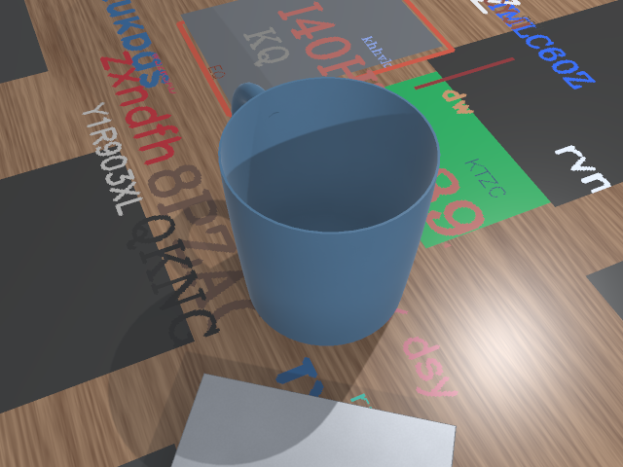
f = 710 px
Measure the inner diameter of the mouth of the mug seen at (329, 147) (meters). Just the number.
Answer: 0.088
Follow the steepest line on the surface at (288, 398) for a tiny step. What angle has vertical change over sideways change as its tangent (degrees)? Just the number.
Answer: 0
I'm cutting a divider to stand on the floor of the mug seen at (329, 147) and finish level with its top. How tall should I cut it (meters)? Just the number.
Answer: 0.086
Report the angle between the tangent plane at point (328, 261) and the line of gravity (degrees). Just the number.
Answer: 2
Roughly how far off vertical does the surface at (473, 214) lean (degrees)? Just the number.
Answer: 90
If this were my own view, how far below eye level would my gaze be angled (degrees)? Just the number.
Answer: 51
